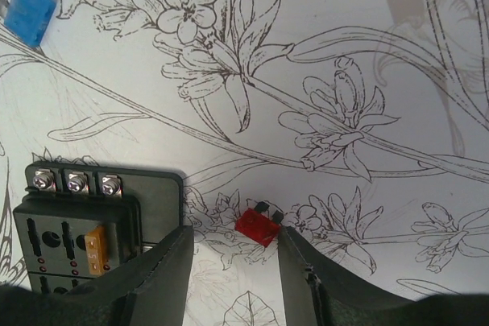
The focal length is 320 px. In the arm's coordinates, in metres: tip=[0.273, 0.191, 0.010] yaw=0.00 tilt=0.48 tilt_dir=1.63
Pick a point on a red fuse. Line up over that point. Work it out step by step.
Red fuse: at (253, 224)
Where the gripper would land: (227, 229)
Offset right in the picture ~ 0.013 m
Offset up in the picture ~ 0.005 m
Picture right, in the arm's axes = (cos(yaw), sin(yaw)) = (cos(0.00), sin(0.00)) = (1.000, 0.000)
Picture up, in the arm's axes = (-sin(yaw), cos(yaw)) = (0.000, 1.000)
Move = offset right * picture right + offset up * picture up = 0.013 * (1.000, 0.000) + 0.005 * (0.000, 1.000) = (0.013, 0.005) m
New position = tip + move = (0.273, 0.191) + (0.013, 0.005) = (0.286, 0.196) m
Length of the move = sqrt(0.013**2 + 0.005**2) = 0.014 m
Lined up already (within 0.02 m)? 0.014 < 0.02, so yes
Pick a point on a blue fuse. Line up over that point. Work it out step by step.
Blue fuse: at (27, 18)
Where the gripper would land: (227, 229)
Offset right in the picture ~ -0.072 m
Offset up in the picture ~ 0.090 m
Picture right, in the arm's axes = (cos(yaw), sin(yaw)) = (cos(0.00), sin(0.00)) = (1.000, 0.000)
Picture up, in the arm's axes = (-sin(yaw), cos(yaw)) = (0.000, 1.000)
Move = offset right * picture right + offset up * picture up = -0.072 * (1.000, 0.000) + 0.090 * (0.000, 1.000) = (-0.072, 0.090) m
New position = tip + move = (0.273, 0.191) + (-0.072, 0.090) = (0.201, 0.281) m
Length of the move = sqrt((-0.072)**2 + 0.090**2) = 0.115 m
Lined up already (within 0.02 m)? 0.115 >= 0.02, so no
